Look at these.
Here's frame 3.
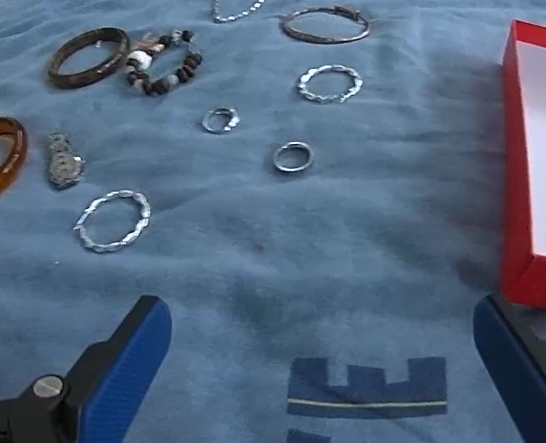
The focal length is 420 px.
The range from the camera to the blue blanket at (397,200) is 19.4 centimeters.
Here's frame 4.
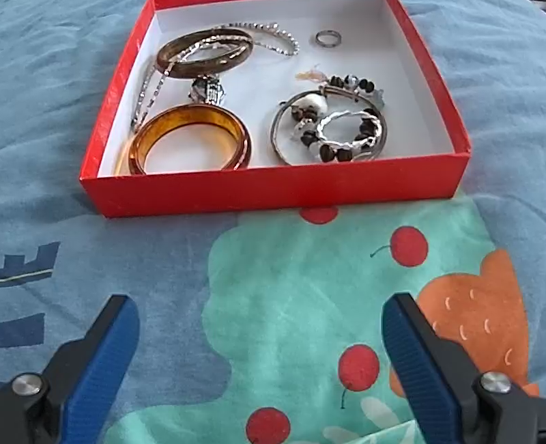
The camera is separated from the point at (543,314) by 16.9 centimeters.
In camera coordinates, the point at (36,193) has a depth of 23.4 centimeters.
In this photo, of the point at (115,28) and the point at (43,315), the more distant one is the point at (115,28).
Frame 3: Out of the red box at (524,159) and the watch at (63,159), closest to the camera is the red box.
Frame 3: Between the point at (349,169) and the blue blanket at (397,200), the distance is 3.0 centimeters.
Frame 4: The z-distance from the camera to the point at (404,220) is 20.8 centimeters.
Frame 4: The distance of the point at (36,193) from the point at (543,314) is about 29.3 centimeters.
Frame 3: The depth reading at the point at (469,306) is 16.2 centimeters.
